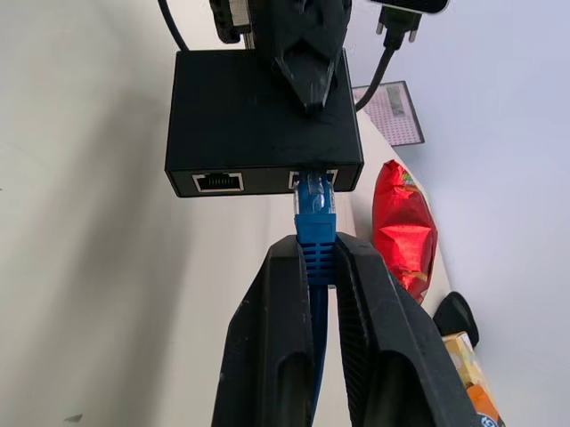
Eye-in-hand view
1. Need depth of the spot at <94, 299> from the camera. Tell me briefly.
Looking through the camera, the spot at <94, 299> is about 0.160 metres away.
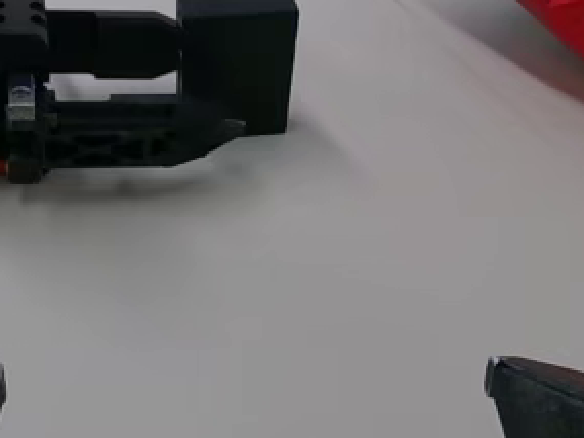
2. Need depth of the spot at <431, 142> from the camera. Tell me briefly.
Looking through the camera, the spot at <431, 142> is about 0.364 metres away.
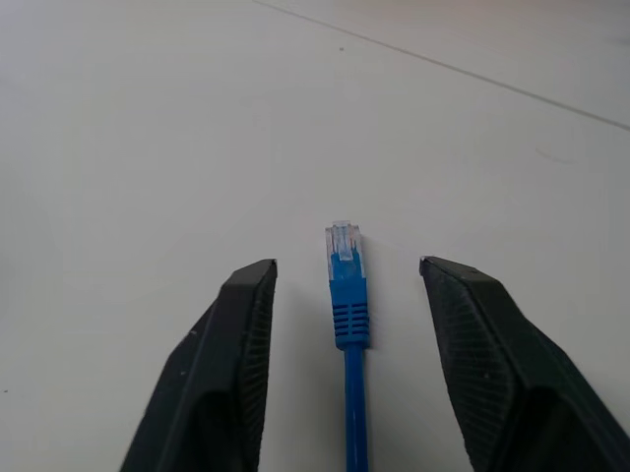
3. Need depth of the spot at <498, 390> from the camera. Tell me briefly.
Looking through the camera, the spot at <498, 390> is about 0.062 metres away.
